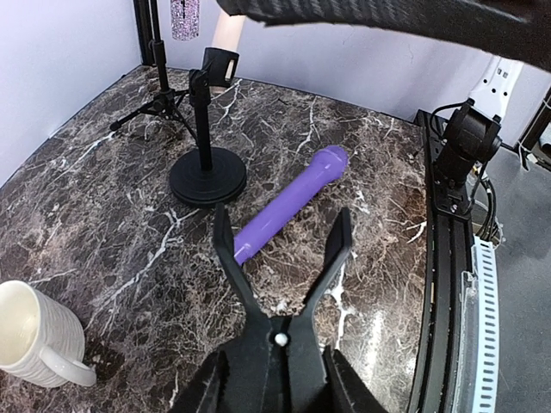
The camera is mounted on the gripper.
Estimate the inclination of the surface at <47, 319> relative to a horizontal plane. 85°
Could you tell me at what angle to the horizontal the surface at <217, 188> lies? 5°
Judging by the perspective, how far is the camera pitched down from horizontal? 51°
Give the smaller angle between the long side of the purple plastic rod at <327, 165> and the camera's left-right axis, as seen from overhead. 47°
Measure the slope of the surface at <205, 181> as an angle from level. 4°
